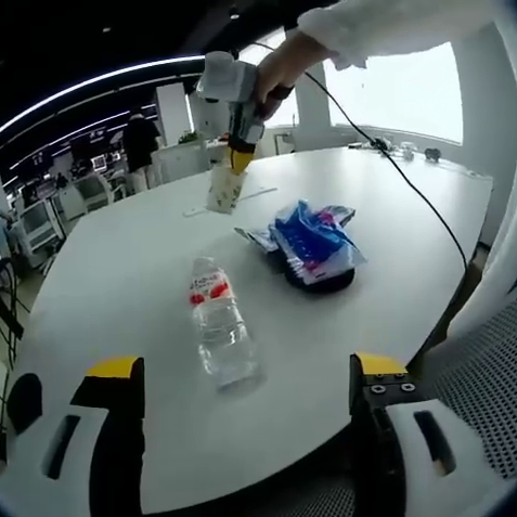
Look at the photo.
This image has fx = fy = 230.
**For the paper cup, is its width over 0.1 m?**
no

